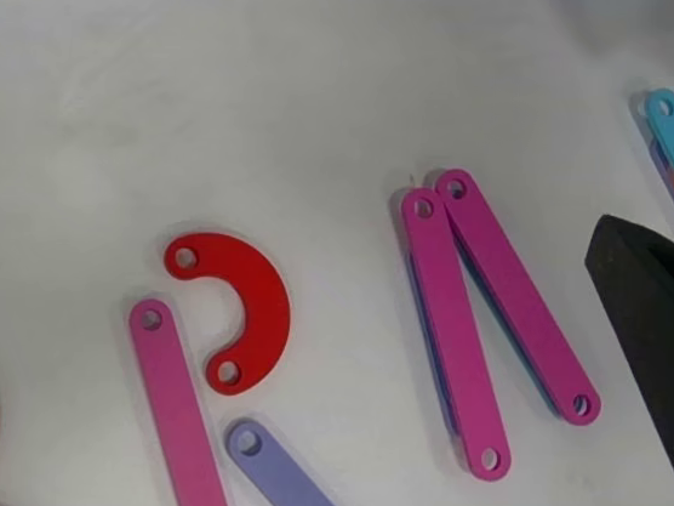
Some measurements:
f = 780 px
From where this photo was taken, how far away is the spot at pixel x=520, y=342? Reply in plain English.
Measured from the camera, the spot at pixel x=520, y=342 is 36.4 centimetres away.
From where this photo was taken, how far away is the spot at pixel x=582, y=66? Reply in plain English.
Measured from the camera, the spot at pixel x=582, y=66 is 41.9 centimetres away.
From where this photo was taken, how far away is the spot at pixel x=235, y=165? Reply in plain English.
Measured from the camera, the spot at pixel x=235, y=165 is 34.1 centimetres away.
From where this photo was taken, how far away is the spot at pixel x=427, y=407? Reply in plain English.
Measured from the camera, the spot at pixel x=427, y=407 is 35.0 centimetres away.
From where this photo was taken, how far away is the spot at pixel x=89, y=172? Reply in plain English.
Measured from the camera, the spot at pixel x=89, y=172 is 31.7 centimetres away.
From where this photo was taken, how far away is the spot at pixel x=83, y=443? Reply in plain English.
Measured from the camera, the spot at pixel x=83, y=443 is 29.5 centimetres away.
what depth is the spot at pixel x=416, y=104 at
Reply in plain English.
The spot at pixel x=416, y=104 appears at a camera distance of 38.0 centimetres.
